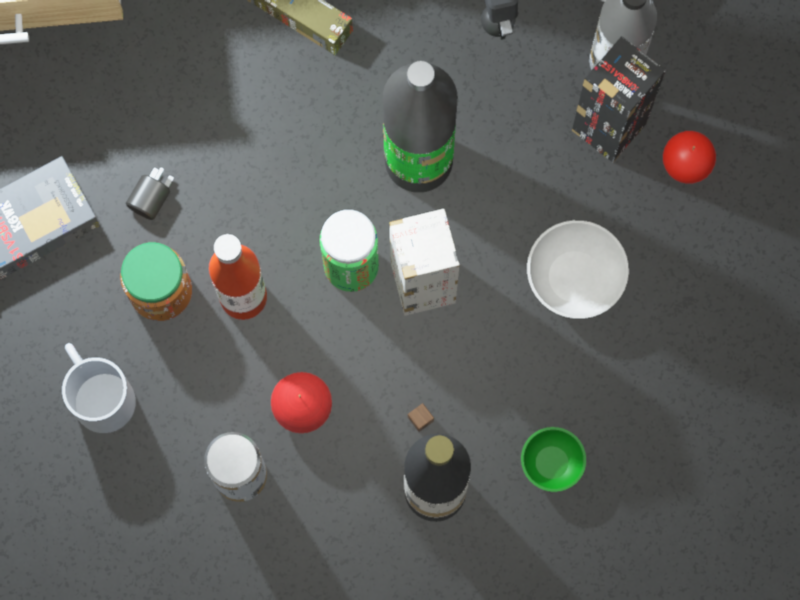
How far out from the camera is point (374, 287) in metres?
2.478

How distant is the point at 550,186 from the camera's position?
2.511 metres

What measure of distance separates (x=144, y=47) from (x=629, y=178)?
0.653 metres

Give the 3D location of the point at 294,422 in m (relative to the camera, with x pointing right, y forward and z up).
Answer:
(-0.128, 2.378, -0.149)

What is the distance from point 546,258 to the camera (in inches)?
97.43

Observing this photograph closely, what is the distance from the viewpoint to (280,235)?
249.6cm

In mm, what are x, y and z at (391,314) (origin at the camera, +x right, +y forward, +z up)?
(-11, 2470, -18)

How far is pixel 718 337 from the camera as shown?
246.1 cm

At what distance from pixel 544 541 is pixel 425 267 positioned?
38.0 centimetres

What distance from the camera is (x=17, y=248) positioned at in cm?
245.0

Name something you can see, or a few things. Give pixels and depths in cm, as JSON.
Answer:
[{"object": "box", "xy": [617, 99], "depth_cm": 233.4}]

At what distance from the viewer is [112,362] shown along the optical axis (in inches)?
96.68

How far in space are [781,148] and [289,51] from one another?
25.54 inches

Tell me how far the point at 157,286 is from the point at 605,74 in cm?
59.7

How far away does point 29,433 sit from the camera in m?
2.434
